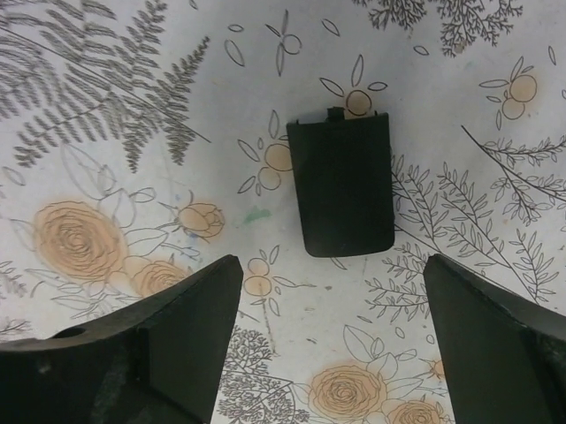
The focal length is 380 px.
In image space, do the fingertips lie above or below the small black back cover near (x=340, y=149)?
below
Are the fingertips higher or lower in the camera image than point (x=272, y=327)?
higher
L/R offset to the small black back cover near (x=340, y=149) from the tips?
right: 0.003 m
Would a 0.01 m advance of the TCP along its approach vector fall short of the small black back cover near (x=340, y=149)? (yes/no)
yes
